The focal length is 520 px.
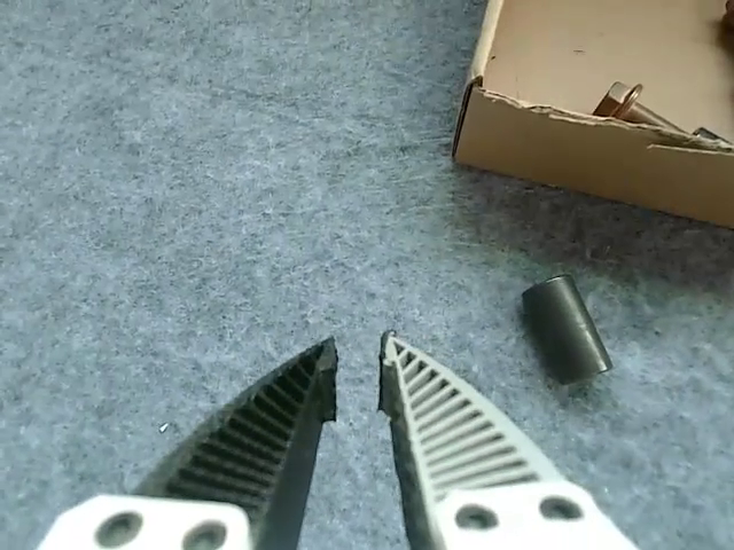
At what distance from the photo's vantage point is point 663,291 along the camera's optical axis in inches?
7.34

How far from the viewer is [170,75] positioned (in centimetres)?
22.8

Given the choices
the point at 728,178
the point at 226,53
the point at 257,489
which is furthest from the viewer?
the point at 226,53

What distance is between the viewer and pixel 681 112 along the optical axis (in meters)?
0.205

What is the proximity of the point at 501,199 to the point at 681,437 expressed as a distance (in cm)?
10.2

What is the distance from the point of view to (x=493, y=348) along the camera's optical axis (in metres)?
0.184

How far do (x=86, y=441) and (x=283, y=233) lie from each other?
102 mm

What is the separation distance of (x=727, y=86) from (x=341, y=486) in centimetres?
21.4

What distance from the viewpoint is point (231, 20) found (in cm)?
23.4

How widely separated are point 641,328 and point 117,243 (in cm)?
19.9

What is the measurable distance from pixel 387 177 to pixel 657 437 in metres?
0.133

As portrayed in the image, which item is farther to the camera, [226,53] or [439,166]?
[226,53]

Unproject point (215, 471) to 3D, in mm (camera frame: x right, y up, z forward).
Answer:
(-23, -30, 79)

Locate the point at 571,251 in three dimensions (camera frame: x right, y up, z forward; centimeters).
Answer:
(7.6, 0.8, 19.3)

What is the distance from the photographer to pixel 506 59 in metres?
0.216

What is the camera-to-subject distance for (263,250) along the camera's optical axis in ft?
0.659

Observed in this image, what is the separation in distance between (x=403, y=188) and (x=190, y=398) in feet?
0.366

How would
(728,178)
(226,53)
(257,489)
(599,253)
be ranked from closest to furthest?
(257,489) → (728,178) → (599,253) → (226,53)

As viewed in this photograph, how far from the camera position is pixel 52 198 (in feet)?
0.701

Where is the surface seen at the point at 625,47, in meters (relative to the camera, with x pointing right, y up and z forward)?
(0.107, 0.094, 0.215)

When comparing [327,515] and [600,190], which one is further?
[600,190]

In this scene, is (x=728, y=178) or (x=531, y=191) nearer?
(x=728, y=178)

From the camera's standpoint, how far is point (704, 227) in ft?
0.631
